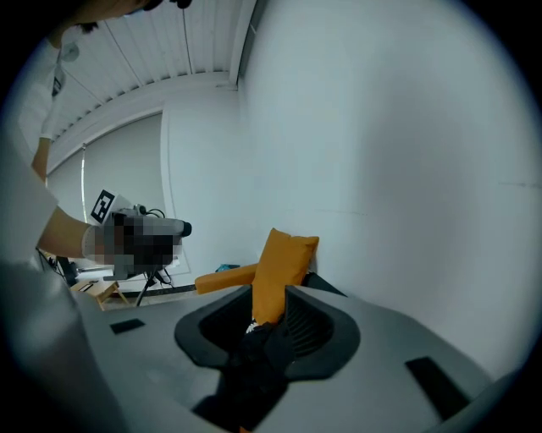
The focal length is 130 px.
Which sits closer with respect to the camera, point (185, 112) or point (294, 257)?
point (294, 257)

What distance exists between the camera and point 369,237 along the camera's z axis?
0.29m

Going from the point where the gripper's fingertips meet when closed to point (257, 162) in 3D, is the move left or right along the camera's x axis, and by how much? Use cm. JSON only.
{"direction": "left", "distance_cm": 10.8}

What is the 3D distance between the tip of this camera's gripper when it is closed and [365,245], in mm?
328

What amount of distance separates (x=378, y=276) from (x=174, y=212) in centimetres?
162.6

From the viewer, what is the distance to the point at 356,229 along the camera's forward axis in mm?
324

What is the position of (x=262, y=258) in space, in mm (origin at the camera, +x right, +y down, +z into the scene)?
(-55, 238, 720)

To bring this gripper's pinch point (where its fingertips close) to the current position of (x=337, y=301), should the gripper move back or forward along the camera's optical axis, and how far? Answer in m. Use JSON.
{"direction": "back", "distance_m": 0.041}

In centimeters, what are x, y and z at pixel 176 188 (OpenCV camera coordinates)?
(-101.2, -31.2, 116.5)

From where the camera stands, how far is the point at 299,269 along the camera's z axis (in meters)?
0.48

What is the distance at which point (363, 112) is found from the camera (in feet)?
0.73

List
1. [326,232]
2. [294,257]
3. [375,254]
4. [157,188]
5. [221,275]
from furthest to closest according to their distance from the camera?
[157,188]
[221,275]
[294,257]
[326,232]
[375,254]

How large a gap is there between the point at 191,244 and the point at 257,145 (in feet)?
4.01

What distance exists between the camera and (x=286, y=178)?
65.4cm

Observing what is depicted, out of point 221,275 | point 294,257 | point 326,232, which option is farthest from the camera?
point 221,275

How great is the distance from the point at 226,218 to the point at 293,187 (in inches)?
38.21

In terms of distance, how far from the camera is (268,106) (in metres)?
0.68

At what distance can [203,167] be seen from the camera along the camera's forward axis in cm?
122.4

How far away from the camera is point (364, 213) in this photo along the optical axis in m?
0.29

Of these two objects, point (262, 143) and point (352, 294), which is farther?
point (262, 143)

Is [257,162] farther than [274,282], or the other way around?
[257,162]

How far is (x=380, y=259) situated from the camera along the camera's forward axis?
257 millimetres

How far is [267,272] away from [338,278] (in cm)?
34.4

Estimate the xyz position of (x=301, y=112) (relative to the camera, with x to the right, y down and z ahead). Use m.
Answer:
(0.125, -0.435, 0.432)

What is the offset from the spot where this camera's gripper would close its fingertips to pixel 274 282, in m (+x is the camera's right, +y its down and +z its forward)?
(0.021, 0.244, 0.435)

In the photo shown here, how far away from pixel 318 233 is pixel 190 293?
5.356ft

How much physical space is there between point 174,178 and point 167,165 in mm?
186
